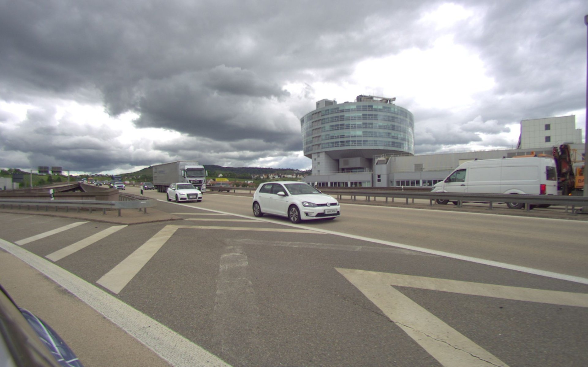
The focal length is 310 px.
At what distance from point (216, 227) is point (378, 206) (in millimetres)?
9439

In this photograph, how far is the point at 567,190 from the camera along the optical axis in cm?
1327

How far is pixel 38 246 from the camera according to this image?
844 cm

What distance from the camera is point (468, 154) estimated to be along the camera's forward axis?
68085 mm

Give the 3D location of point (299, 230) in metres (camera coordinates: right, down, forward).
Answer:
(0.31, 1.46, 9.64)

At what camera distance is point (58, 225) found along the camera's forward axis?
42.5 ft

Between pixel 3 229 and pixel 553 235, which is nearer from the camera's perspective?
pixel 553 235

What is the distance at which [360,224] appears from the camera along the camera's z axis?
417 inches

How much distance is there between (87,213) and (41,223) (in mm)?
2707

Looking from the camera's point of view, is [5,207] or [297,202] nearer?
[297,202]

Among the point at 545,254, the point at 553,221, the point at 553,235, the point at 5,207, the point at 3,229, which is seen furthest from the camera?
the point at 5,207

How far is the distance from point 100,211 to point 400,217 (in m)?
12.7

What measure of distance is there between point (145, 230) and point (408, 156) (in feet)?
246

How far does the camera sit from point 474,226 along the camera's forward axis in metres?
9.27

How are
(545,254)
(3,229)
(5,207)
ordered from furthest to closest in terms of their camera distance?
1. (5,207)
2. (3,229)
3. (545,254)

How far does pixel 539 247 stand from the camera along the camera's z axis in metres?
6.34

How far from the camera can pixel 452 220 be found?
10.9 meters

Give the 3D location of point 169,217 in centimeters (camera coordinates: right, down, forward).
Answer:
(-542, 156, 1381)

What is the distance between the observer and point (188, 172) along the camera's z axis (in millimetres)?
36191

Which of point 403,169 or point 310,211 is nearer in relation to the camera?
point 310,211

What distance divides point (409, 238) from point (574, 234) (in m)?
4.17

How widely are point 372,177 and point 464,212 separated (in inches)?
2634

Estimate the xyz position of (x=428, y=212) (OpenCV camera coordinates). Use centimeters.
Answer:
(633, 130, 1387)
